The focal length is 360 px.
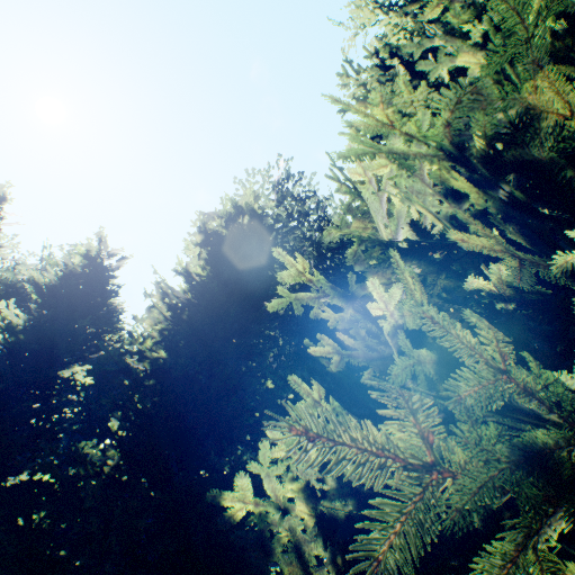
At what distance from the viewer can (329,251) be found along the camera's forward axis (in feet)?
80.3

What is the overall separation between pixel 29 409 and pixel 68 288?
155 inches

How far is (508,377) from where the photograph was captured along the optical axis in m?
1.97

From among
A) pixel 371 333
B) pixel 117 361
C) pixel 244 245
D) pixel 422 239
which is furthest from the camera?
pixel 244 245

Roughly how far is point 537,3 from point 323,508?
7577mm

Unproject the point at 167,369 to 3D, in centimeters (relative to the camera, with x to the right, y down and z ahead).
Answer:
(-337, 230, 1032)

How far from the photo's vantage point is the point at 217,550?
8597mm

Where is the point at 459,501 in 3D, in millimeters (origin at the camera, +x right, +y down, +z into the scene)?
(774, 957, 1607)

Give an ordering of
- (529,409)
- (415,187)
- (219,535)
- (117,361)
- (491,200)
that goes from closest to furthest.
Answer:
(529,409) → (491,200) → (415,187) → (219,535) → (117,361)

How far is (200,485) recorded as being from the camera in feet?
27.4

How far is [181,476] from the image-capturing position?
8.35m

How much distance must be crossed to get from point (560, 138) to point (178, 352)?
10158mm

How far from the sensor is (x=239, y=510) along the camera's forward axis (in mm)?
4864

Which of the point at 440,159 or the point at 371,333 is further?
the point at 371,333

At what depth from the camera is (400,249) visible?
15.5ft

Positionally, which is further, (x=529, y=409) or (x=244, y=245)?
(x=244, y=245)

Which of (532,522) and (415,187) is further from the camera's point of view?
(415,187)

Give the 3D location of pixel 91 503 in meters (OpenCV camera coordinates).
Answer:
(-3.83, 4.23, 7.31)

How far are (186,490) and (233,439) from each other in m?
2.02

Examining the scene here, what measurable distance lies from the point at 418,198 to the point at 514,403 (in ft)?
7.72

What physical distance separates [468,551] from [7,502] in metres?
10.9

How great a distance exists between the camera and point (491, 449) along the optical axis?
1750mm

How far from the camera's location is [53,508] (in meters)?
7.81
